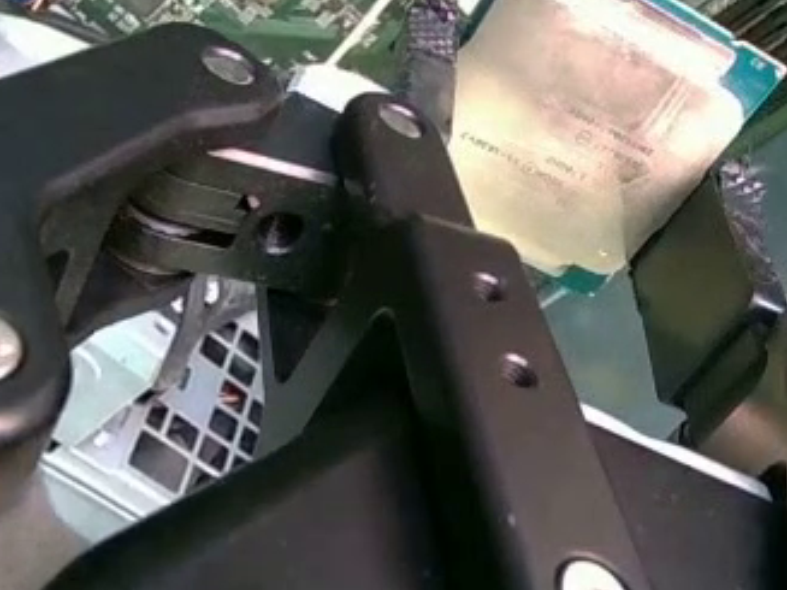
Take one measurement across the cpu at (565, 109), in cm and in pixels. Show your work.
Real size ~ 4.2 cm
Edge pixels: (462, 47), (691, 185)
Apparent size = sqrt((691 - 462)**2 + (185 - 47)**2) = 267 px
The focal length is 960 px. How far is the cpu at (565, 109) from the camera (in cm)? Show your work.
Distance = focal length * real size / apparent size = 960 * 4.2 / 267 = 15.1 cm
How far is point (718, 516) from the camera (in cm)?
8.8
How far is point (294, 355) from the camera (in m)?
0.106
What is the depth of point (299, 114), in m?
0.112
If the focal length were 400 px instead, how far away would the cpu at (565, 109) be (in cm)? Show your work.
Distance = focal length * real size / apparent size = 400 * 4.2 / 267 = 6.3 cm
